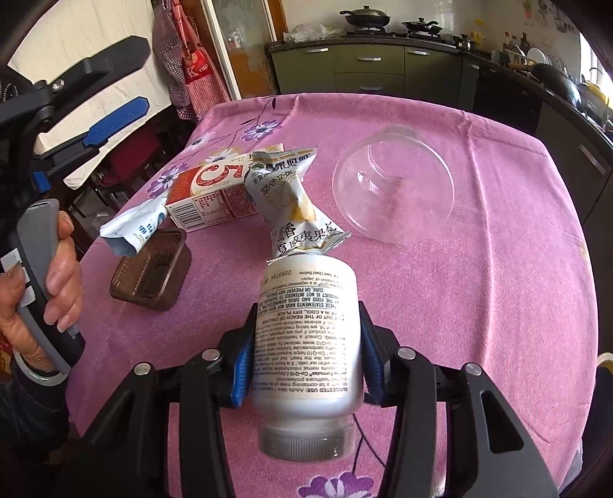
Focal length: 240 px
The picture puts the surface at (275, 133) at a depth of 30 cm.
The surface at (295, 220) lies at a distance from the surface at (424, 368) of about 11 cm.
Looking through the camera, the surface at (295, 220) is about 14 cm away.
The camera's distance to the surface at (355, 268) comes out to 15 cm.
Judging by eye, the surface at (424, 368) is 7 cm from the camera.
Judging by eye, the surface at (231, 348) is 8 cm from the camera.
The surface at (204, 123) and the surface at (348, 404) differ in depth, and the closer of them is the surface at (348, 404).
